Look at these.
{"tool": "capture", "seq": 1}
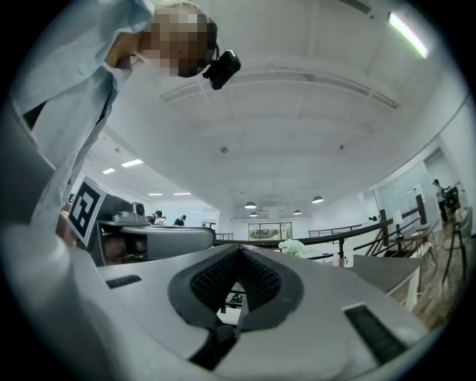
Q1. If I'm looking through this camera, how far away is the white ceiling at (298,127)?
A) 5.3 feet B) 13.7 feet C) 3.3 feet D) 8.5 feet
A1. D) 8.5 feet

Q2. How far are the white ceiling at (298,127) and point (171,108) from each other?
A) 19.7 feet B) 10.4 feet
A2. B) 10.4 feet

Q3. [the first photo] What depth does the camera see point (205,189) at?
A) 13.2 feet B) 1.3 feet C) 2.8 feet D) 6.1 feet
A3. A) 13.2 feet

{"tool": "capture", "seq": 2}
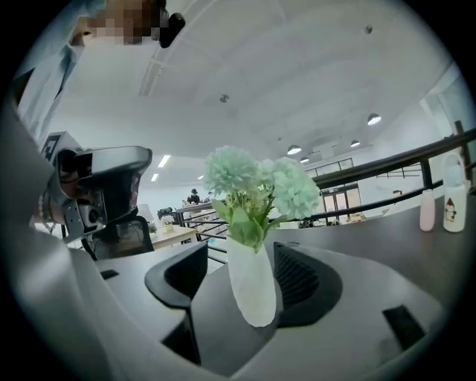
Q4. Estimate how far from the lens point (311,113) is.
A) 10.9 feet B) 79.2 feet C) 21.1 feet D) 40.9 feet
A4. A) 10.9 feet

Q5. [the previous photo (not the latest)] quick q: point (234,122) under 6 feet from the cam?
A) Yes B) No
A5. B) No

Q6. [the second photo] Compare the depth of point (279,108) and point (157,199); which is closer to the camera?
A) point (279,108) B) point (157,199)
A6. A) point (279,108)

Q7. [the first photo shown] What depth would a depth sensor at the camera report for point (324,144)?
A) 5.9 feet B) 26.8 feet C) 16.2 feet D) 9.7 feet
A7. D) 9.7 feet

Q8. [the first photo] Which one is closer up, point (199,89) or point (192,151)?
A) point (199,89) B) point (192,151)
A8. A) point (199,89)

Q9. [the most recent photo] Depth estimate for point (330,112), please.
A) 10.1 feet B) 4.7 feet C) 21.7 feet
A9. A) 10.1 feet

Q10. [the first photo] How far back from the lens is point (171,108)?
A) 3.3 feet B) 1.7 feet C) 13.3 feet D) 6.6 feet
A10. D) 6.6 feet

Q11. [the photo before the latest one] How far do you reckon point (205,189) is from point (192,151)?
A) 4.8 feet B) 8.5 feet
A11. A) 4.8 feet

